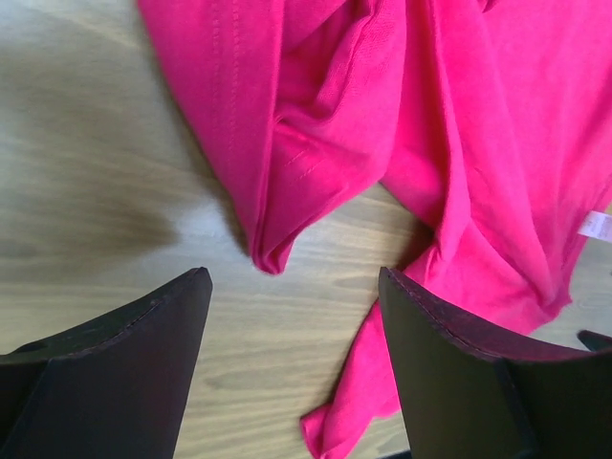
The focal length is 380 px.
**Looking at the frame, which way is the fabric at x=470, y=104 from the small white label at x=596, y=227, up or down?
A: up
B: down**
A

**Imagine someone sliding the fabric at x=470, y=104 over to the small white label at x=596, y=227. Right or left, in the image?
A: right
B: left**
A

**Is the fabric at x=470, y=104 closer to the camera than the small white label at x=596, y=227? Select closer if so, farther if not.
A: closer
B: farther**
A

